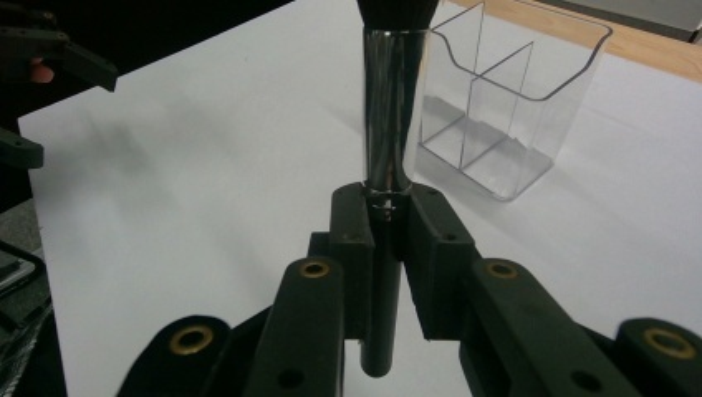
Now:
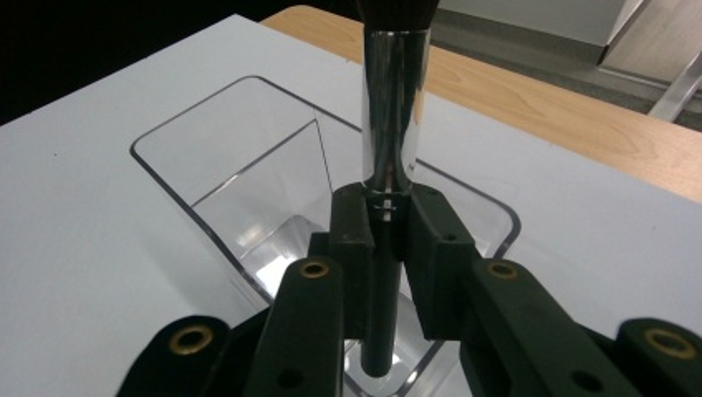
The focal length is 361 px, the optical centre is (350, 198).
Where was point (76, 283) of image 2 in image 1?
[285, 127]
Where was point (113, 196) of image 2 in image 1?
[296, 83]
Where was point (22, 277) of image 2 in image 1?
[248, 122]
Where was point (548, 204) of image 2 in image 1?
[621, 96]
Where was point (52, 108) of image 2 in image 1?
[234, 31]
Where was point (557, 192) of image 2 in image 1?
[628, 89]
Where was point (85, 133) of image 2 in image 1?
[263, 46]
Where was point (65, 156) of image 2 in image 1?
[253, 60]
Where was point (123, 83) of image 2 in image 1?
[282, 16]
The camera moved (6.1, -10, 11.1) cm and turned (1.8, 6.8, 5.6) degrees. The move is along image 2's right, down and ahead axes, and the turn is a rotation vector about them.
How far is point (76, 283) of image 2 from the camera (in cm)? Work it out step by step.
In image 1: (285, 127)
Lens distortion: small
With the camera's turn undone = (285, 127) rotated by (-1.8, -6.8, -5.6) degrees = (234, 146)
Parallax in x = 234 - 76 = 158 px
Pixels from centre = 234 - 350 = -116 px
Depth = (focal length * move right - pixels from centre * move ahead) / parallax = (361 * 6.1 - (-116) * 11.1) / 158 = (2202.1 - (-1287.6)) / 158 = 3489.7 / 158 = 22.1 cm
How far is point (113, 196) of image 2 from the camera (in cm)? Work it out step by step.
In image 1: (296, 83)
Lens distortion: small
With the camera's turn undone = (296, 83) rotated by (-1.8, -6.8, -5.6) degrees = (241, 100)
Parallax in x = 241 - 113 = 128 px
Pixels from centre = 241 - 350 = -109 px
Depth = (focal length * move right - pixels from centre * move ahead) / parallax = (361 * 6.1 - (-109) * 11.1) / 128 = (2202.1 - (-1209.9)) / 128 = 3412 / 128 = 26.7 cm
